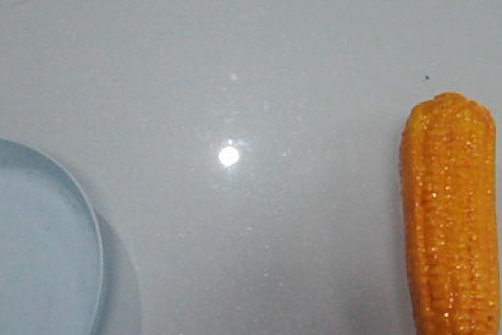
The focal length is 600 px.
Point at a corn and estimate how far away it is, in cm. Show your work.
Pixel: (448, 138)
Edge pixels: (406, 232), (496, 229)
Size in pixels = √((496 − 406)² + (232 − 229)²) = 90 px
True size ≈ 4.0 cm
Distance from the camera = focal length × true size ÷ size in pixels = 600 × 4.0 ÷ 90 = 26.7 cm
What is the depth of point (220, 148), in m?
0.339
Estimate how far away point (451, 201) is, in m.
0.268
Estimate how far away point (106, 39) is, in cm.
37.8
